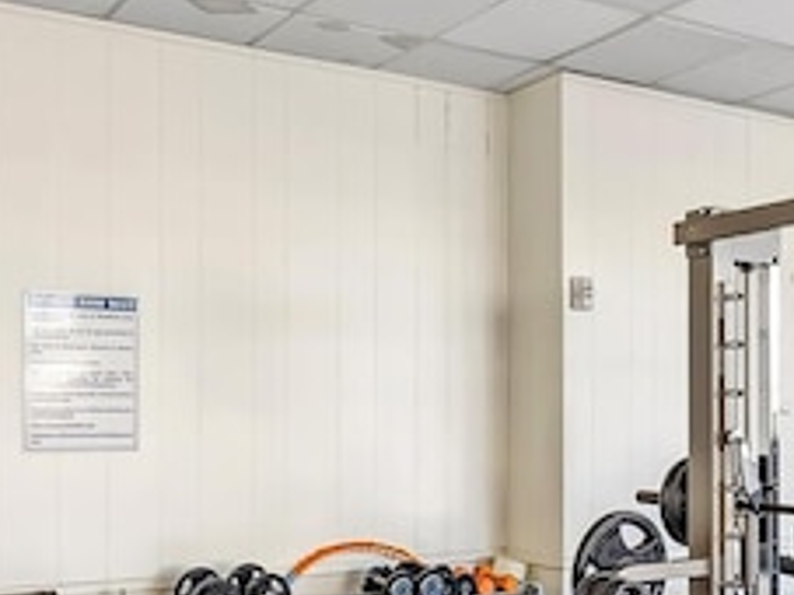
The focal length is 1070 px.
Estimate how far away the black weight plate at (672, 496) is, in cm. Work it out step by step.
Edges: (682, 457), (682, 546)
Actual span ≈ 29.7 cm
Span in pixels = 546 - 457 = 89 px
Depth = focal length * actual span / span in pixels = 1070 * 29.7 / 89 = 357.1 cm
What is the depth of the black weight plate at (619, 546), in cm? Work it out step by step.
Edges: (571, 565), (667, 542)
Actual span ≈ 32.6 cm
Span in pixels = sqrt((667 - 571)^2 + (565 - 542)^2) = 99 px
Depth = focal length * actual span / span in pixels = 1070 * 32.6 / 99 = 352.3 cm
